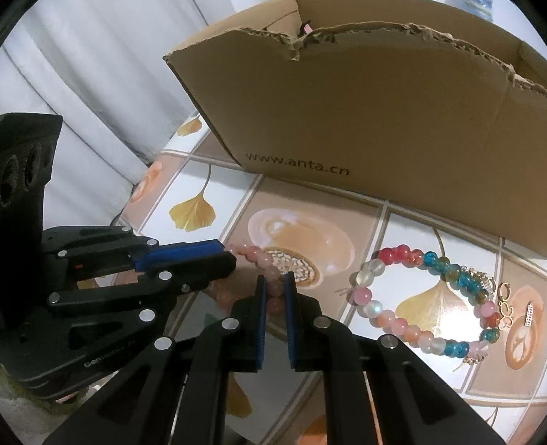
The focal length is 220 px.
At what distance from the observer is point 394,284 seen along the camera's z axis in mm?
109

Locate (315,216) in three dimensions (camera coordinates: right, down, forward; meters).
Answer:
(0.028, -0.004, 0.144)

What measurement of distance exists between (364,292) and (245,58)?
0.435ft

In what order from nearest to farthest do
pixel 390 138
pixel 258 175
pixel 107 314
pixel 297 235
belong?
pixel 107 314, pixel 390 138, pixel 297 235, pixel 258 175

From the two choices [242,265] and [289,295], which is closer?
[289,295]

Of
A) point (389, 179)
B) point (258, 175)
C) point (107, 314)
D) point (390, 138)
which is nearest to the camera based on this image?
point (107, 314)

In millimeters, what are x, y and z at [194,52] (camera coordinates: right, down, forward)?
(-39, -83, 78)

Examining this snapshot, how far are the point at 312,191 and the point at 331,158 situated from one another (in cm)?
3.5

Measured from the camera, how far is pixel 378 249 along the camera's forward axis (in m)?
0.122

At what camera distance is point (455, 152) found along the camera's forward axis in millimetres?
69

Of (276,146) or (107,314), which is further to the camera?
(276,146)

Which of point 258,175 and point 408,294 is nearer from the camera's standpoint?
point 408,294

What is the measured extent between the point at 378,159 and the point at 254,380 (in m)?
0.144

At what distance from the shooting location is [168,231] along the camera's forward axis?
0.178 metres

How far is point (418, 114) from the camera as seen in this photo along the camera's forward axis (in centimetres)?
6.6

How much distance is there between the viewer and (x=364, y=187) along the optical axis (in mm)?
131

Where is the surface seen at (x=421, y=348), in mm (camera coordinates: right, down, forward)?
(83, 69, 87)

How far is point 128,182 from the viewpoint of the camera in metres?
0.991

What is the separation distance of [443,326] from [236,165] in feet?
0.650

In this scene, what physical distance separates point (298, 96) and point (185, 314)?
0.151 meters

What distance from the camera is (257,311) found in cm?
8.6

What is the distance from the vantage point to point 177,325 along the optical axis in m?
0.136

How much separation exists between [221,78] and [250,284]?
0.395ft
